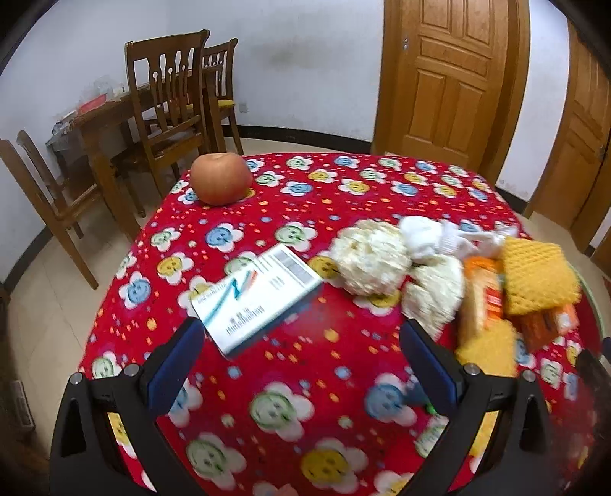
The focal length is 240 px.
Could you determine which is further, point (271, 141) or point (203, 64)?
point (271, 141)

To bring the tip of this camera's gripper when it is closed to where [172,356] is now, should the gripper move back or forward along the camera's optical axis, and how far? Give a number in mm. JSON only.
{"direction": "back", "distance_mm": 58}

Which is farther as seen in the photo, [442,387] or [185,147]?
[185,147]

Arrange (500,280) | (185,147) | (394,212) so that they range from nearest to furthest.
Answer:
(500,280) → (394,212) → (185,147)

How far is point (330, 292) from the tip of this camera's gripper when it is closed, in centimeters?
6.0

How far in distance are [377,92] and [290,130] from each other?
0.754m

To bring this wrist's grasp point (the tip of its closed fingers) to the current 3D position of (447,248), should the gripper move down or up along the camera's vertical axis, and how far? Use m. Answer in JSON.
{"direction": "up", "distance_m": 0.038}

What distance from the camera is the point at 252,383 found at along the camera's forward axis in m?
0.136

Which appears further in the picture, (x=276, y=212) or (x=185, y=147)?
(x=185, y=147)

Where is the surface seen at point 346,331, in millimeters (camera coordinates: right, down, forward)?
(32, 58, 162)

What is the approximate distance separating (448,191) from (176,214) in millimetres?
379

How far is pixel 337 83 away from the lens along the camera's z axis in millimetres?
1290

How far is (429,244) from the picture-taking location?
170 mm

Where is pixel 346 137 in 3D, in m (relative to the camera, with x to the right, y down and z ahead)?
(0.320, -0.849, 1.565)

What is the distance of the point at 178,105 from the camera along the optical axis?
30.39 inches

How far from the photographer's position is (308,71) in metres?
1.291

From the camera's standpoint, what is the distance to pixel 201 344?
0.332 ft

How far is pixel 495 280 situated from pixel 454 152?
5.890 feet

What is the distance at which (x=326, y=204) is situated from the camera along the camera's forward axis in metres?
0.265

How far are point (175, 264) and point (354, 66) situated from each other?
5.328 feet

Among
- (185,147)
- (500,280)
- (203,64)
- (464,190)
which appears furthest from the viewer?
(203,64)

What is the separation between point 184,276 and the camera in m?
0.195

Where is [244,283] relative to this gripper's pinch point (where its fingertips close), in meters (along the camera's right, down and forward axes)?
(-0.042, -0.012, 0.037)

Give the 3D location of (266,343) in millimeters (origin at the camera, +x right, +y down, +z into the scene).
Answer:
(-25, 65, 156)

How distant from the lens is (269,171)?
326 mm

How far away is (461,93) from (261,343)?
6.173 ft

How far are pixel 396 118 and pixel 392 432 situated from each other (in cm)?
187.5
